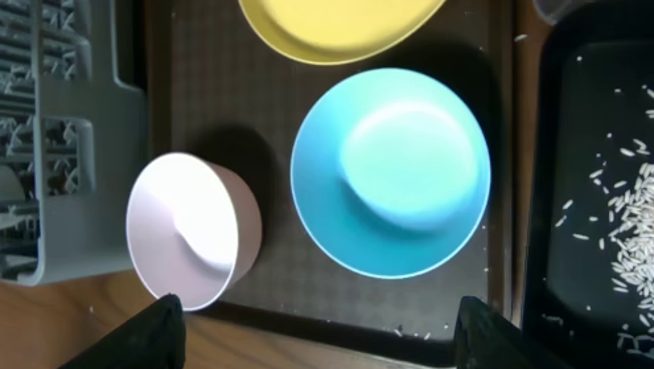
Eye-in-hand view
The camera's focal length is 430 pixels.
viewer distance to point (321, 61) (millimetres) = 298
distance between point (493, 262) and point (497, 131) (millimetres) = 79
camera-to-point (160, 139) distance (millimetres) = 392
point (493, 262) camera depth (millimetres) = 263
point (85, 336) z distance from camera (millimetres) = 461
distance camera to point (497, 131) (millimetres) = 259
